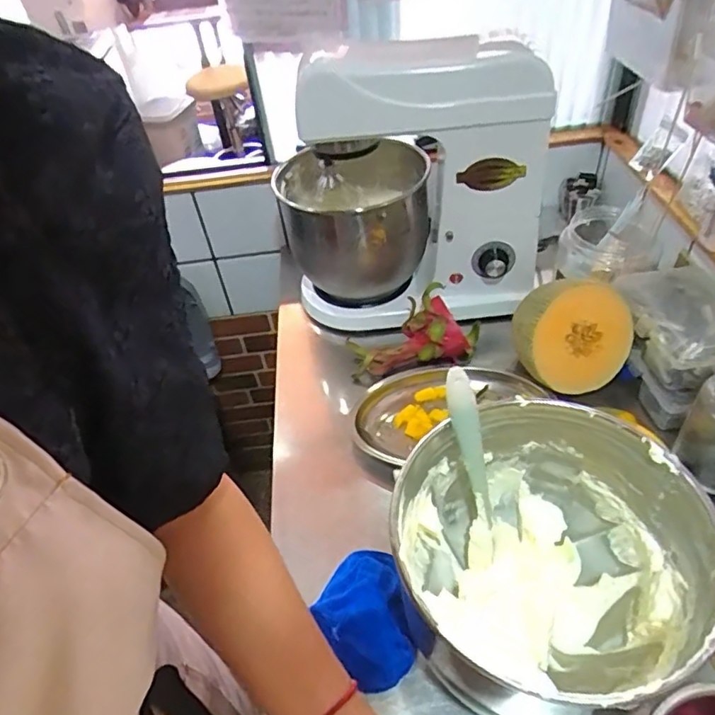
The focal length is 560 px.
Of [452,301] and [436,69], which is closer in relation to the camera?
[436,69]

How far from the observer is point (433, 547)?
1.834 feet

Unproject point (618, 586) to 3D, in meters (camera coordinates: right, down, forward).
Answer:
(0.246, 0.216, 0.527)

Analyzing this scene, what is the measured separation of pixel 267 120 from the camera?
0.954 meters

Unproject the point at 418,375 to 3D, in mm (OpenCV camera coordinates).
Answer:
(85, 25, 783)

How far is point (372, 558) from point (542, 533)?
0.580 ft

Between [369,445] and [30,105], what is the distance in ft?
1.870

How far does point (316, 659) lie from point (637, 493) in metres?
0.298

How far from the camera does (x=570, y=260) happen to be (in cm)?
82.4

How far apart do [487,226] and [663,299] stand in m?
0.289

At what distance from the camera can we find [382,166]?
831mm

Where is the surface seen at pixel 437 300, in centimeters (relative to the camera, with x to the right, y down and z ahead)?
(11.2, -8.0, 78.4)

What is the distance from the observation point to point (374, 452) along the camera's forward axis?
2.280ft

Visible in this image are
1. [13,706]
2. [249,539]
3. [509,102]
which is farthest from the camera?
[509,102]

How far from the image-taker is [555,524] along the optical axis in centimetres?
56.5

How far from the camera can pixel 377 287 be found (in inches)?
33.78

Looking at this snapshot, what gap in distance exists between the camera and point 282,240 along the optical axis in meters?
1.071

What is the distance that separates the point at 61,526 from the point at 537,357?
62.5 centimetres

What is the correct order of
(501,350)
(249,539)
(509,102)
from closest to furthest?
(249,539), (509,102), (501,350)

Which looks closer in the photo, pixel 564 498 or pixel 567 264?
pixel 564 498

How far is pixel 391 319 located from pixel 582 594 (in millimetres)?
461

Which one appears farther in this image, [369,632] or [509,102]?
[509,102]

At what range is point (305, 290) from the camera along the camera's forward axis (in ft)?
3.037
